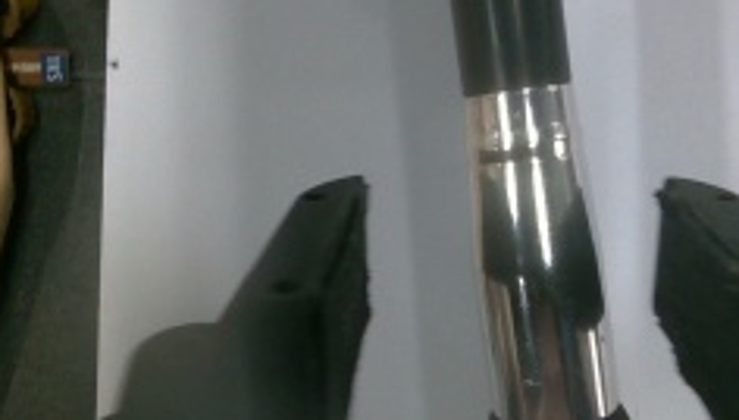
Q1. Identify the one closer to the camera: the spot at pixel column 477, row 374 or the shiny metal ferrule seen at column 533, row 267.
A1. the shiny metal ferrule seen at column 533, row 267

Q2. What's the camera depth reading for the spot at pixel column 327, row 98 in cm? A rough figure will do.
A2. 17cm

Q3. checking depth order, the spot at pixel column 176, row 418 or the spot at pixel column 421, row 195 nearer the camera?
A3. the spot at pixel column 176, row 418

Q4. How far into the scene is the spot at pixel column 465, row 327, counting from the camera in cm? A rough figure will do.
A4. 17cm

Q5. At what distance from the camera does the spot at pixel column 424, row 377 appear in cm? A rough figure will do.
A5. 17cm

